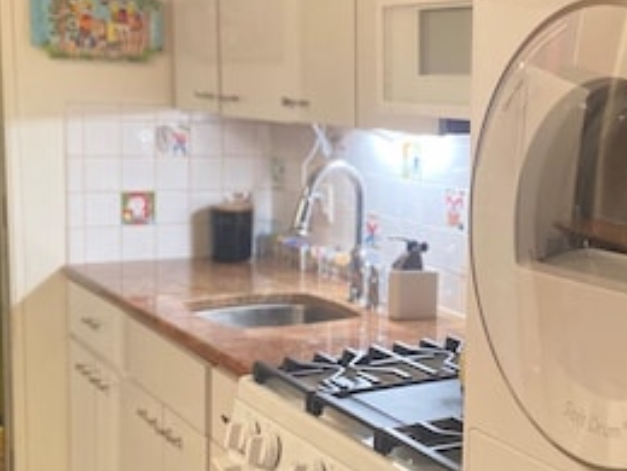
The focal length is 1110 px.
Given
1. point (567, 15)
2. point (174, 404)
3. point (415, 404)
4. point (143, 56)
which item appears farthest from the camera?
point (143, 56)

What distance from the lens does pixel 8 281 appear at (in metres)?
3.51

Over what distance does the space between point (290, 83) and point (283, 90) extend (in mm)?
47

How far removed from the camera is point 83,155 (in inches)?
139

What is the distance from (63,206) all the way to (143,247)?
27 centimetres

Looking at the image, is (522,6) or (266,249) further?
(266,249)

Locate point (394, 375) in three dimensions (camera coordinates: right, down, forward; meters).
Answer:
(0.15, 0.26, 2.03)

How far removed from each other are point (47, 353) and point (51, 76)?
0.85 meters

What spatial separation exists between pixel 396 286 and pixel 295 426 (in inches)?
31.4

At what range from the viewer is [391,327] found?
2.58m

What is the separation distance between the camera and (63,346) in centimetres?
359

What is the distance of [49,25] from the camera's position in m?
3.42

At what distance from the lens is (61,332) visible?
3576 mm

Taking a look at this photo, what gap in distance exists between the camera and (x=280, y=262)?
11.5 feet

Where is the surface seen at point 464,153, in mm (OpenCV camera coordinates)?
(360, -195, 2630)

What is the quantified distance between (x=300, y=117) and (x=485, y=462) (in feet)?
4.78

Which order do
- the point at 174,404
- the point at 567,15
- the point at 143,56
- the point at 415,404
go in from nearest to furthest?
the point at 567,15
the point at 415,404
the point at 174,404
the point at 143,56

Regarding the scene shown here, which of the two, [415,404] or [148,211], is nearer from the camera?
[415,404]

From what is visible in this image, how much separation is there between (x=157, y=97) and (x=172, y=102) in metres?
0.05

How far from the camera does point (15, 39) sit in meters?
3.42

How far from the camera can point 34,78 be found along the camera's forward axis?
3.44 m

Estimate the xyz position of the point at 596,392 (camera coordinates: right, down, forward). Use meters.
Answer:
(0.29, 0.16, 1.12)

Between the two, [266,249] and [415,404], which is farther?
[266,249]
